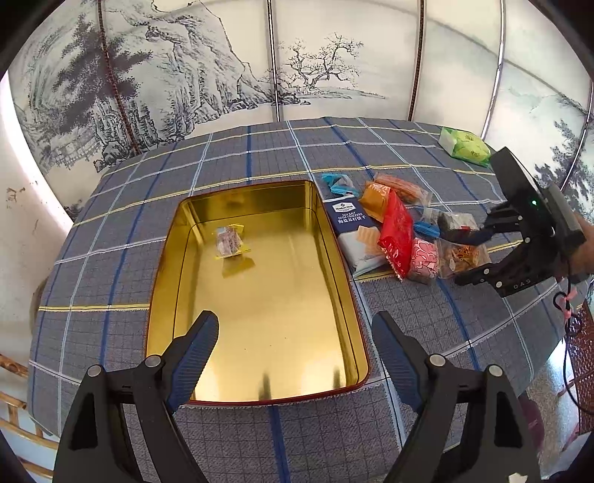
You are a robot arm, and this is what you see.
Looking through the camera, the red packet at (395, 232) is about 22.9 cm away.
The range from the camera to the blue cracker box at (353, 223) is 27.1 cm.
In terms of distance to the camera, between the point at (179, 356) and the gold-lined red toffee tin at (345, 294) the larger belongs to the gold-lined red toffee tin at (345, 294).
The gold-lined red toffee tin at (345, 294) lies at a distance from the point at (317, 69) of about 68.9 cm.
In terms of distance to the camera, between the point at (317, 335) and the green packet at (464, 145) the larger belongs to the green packet at (464, 145).
The image puts the point at (255, 393) at a depth of 17.0 cm.
